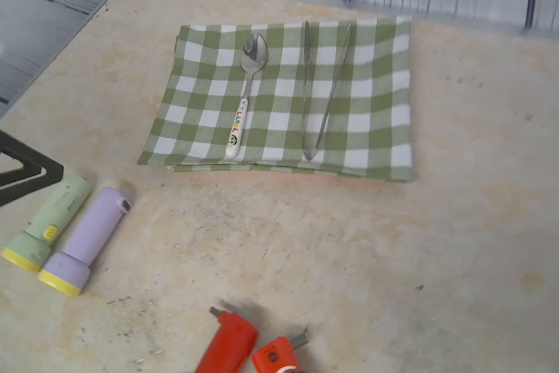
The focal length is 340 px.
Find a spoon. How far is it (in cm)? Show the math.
Location: (256, 50)
Edges: (230, 159), (259, 34)
Apparent size = √((259 - 230)² + (159 - 34)²) = 128 px
True size ≈ 16.8 cm
Depth = focal length × true size / apparent size = 340 × 16.8 / 128 = 44.6 cm
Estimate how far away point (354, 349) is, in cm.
29.8
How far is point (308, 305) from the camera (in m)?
0.323
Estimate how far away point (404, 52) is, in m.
0.393
